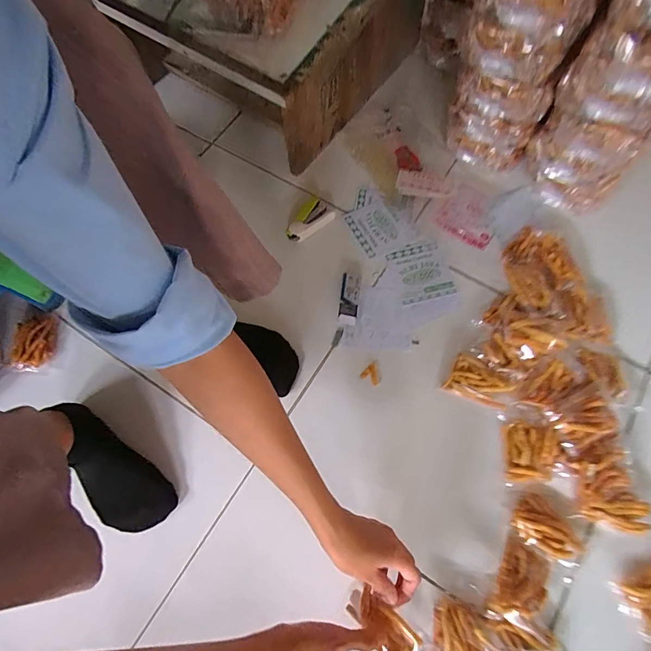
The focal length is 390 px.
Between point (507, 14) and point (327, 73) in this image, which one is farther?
point (327, 73)

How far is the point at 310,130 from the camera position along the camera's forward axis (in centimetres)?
62.6

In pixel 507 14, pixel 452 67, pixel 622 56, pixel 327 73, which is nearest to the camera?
pixel 622 56

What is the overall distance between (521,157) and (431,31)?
0.305 meters

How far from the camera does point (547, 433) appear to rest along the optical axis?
1.625 ft

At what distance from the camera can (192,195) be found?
282 millimetres

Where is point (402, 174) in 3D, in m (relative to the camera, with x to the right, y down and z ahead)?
(0.129, -0.253, 0.660)

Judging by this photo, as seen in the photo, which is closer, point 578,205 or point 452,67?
point 578,205

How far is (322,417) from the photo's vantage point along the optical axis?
0.549 metres

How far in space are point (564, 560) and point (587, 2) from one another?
64.2cm

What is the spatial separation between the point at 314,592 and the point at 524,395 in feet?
1.204

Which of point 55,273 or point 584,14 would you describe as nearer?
point 55,273

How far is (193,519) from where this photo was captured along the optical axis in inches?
19.64

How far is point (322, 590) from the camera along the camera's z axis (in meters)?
0.460

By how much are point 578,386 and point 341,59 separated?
571mm

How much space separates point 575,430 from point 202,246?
1.588 feet

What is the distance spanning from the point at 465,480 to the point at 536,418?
127 mm

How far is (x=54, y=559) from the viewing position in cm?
29.9

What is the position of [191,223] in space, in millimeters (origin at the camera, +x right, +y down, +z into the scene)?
(-101, -77, 297)

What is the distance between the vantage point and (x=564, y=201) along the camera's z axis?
2.073 feet

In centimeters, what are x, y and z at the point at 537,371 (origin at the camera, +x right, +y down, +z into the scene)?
(29.8, 6.5, 55.4)

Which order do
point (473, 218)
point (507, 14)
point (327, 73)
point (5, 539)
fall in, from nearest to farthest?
point (5, 539) → point (507, 14) → point (327, 73) → point (473, 218)

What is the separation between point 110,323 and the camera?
25.2 centimetres
